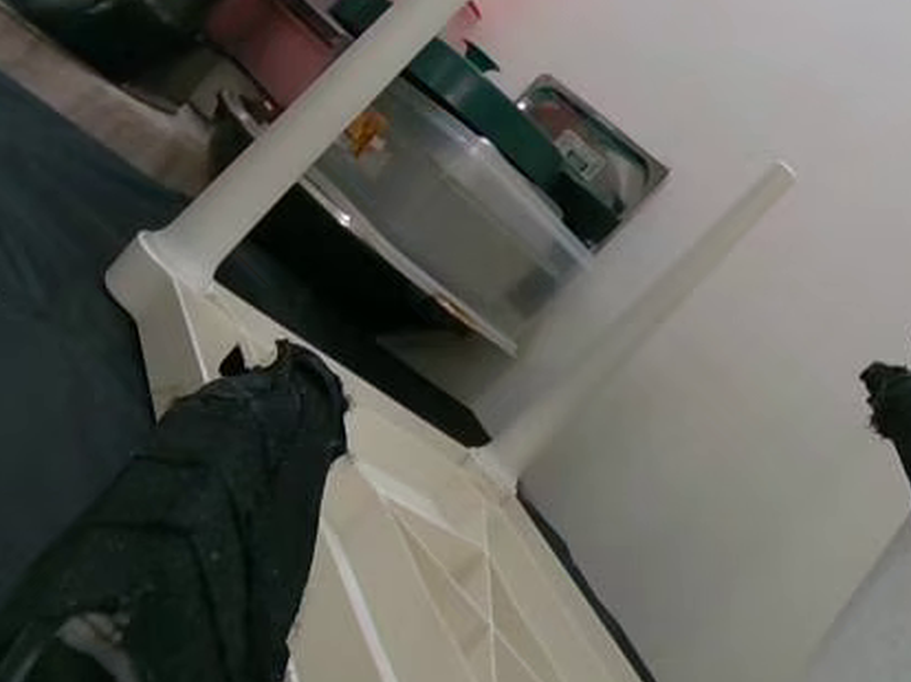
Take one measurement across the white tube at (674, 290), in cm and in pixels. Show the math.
True size ~ 37.6 cm
Endpoints: (495, 470), (794, 171)
Size in pixels = sqrt((794 - 495)**2 + (470 - 171)**2) = 423 px
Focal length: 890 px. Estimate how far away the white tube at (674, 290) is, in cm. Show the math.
Distance = focal length * true size / size in pixels = 890 * 37.6 / 423 = 79.1 cm
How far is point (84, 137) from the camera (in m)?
0.747
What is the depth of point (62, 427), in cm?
38.7
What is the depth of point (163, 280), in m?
0.548
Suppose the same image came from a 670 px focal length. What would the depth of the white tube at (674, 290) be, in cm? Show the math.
Distance = focal length * true size / size in pixels = 670 * 37.6 / 423 = 59.6 cm
